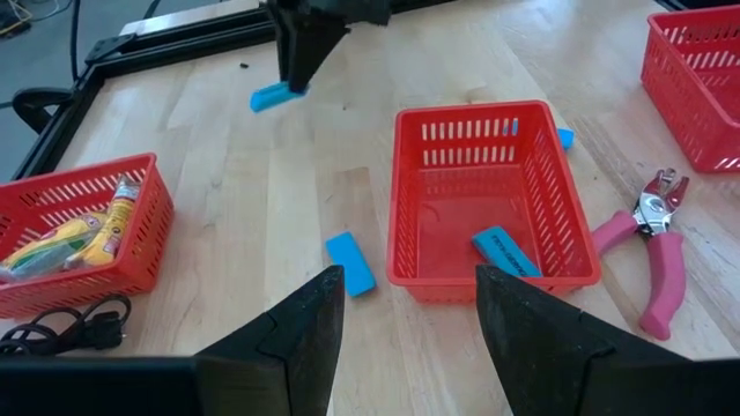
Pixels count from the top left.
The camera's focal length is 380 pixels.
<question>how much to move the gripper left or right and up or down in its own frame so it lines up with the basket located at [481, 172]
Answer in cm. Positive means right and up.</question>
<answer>(8.1, -2.1)</answer>
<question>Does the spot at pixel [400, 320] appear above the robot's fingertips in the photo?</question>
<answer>no</answer>
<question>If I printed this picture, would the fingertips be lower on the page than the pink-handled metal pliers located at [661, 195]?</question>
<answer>yes</answer>
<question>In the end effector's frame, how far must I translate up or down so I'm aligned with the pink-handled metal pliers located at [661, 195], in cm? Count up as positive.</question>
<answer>-2.4</answer>
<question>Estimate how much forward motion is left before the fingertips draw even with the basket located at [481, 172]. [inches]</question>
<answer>8.5</answer>
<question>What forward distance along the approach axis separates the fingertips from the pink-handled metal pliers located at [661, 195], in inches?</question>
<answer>6.3</answer>
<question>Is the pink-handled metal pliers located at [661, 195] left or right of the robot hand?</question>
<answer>right</answer>
